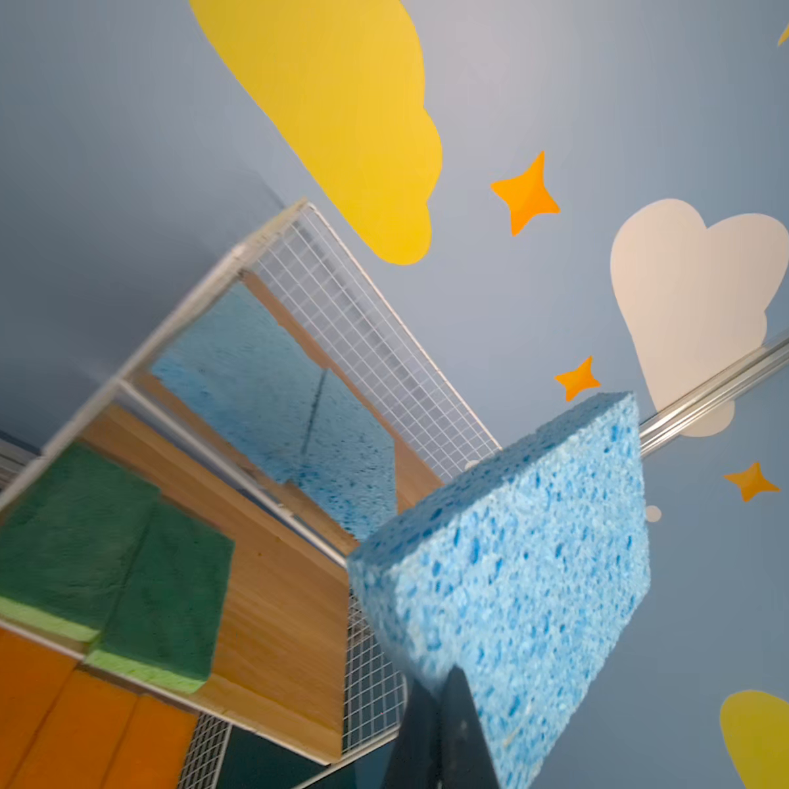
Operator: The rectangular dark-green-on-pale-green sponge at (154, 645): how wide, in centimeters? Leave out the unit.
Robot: 6.8
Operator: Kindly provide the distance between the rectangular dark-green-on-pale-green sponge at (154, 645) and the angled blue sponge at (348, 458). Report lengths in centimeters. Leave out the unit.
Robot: 16.4
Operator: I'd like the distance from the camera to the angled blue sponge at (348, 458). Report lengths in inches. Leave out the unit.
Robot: 10.8
